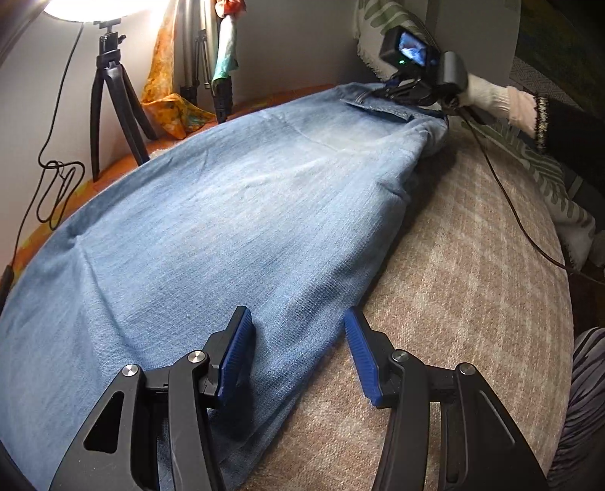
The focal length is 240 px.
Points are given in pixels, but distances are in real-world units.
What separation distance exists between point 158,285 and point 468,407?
16.3cm

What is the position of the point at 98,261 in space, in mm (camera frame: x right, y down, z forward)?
(-155, 11, 129)

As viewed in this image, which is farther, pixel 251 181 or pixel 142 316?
pixel 251 181

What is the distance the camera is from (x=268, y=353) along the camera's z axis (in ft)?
0.335

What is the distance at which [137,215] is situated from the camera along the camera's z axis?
161mm

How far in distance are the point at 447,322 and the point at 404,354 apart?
0.252ft

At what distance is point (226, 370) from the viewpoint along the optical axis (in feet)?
0.226

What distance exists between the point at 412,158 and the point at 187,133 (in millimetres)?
303

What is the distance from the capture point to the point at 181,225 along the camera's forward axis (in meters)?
0.159

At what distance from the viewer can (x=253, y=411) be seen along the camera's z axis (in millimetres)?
86

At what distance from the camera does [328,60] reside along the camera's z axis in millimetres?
502

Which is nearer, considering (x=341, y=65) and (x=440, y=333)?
(x=440, y=333)

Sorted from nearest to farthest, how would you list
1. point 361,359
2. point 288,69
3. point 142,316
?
1. point 361,359
2. point 142,316
3. point 288,69

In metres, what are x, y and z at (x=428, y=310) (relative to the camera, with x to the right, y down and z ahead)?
(0.081, 0.041, 0.131)

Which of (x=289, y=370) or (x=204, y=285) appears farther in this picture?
(x=204, y=285)

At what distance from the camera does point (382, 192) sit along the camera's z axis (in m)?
0.160

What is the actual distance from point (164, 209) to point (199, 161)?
0.064 m

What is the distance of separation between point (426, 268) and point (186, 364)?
0.516 ft

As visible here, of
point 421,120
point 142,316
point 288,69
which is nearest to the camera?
point 142,316

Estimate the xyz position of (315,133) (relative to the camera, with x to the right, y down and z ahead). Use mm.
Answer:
(14, -126, 243)

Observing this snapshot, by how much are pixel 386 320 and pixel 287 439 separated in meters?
0.086

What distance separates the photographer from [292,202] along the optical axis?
0.171 m

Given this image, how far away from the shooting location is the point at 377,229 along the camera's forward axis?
14.9 centimetres
